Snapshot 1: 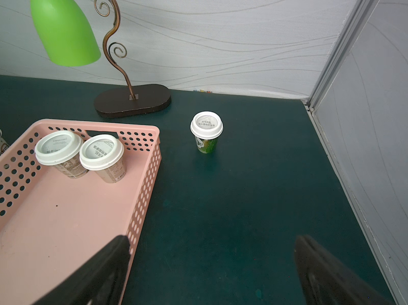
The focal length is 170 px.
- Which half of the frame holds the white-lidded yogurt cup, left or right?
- Left.
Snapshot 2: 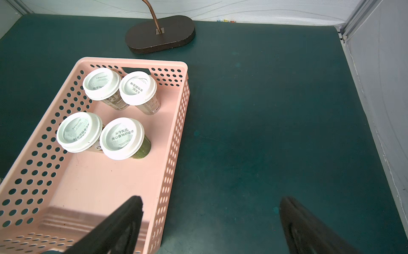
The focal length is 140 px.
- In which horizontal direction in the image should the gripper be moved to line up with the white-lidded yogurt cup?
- Left.
